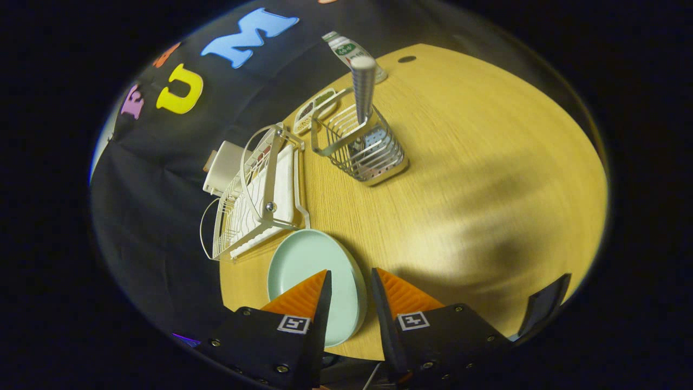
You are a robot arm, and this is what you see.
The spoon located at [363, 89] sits 8.3 cm from the camera.
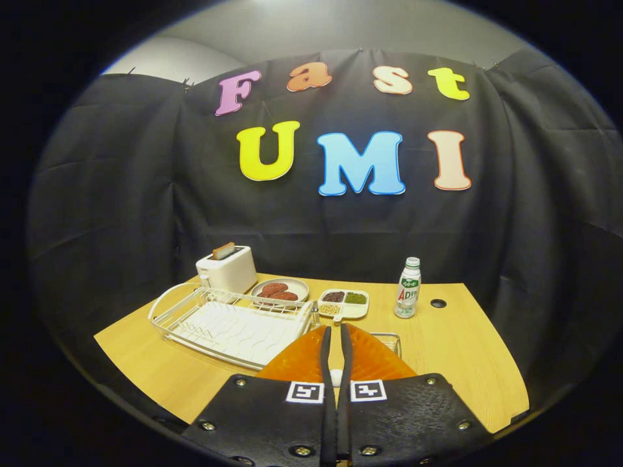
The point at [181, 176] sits 96.2 cm from the camera.
